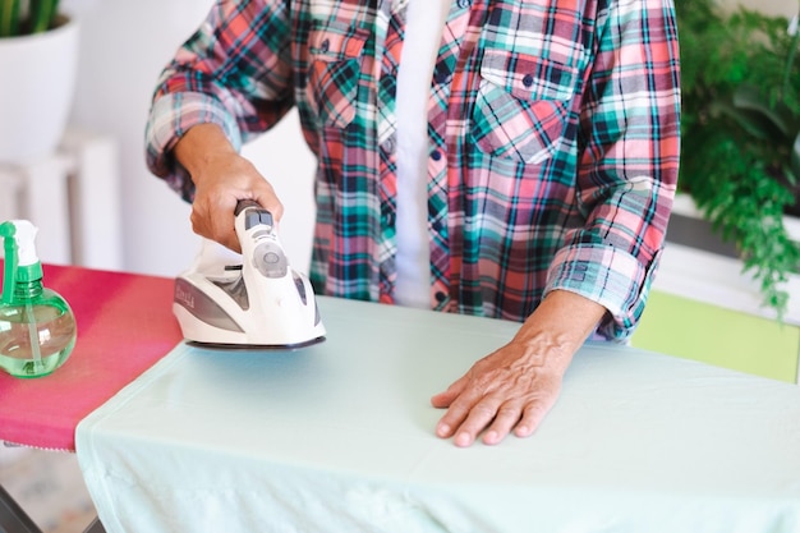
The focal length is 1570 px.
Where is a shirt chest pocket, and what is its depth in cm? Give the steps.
Pixel: (523, 105)
Opposite edges: (515, 159), (528, 54)
Span in pixels = √((528 − 515)² + (159 − 54)²) = 106 px
Physical span ≈ 13.9 cm
Depth = focal length × physical span / span in pixels = 1570 × 13.9 / 106 = 205.9 cm
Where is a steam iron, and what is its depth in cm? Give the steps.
Pixel: (247, 292)
Opposite edges: (192, 265), (325, 332)
Span in pixels = √((325 − 192)² + (332 − 265)²) = 149 px
Physical span ≈ 18.1 cm
Depth = focal length × physical span / span in pixels = 1570 × 18.1 / 149 = 190.7 cm
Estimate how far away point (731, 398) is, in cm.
194.0
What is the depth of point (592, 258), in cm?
197.1
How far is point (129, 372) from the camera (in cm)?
194.6
